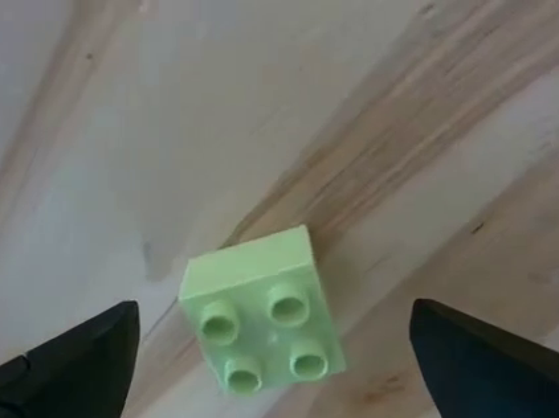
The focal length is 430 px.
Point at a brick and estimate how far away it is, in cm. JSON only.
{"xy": [264, 330], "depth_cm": 9.7}
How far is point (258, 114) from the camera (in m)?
0.095
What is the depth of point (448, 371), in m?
0.090
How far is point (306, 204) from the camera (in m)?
0.104
